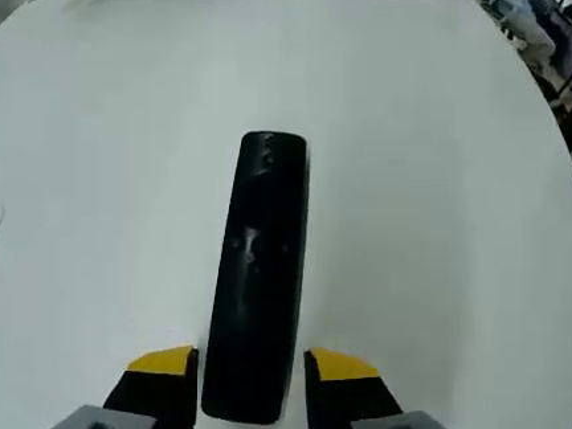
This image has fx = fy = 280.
Query: How far from the camera would you say the black remote control located at (258, 272) is? Roughly is fine.
Result: 127 mm
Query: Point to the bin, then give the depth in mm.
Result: no bin in view
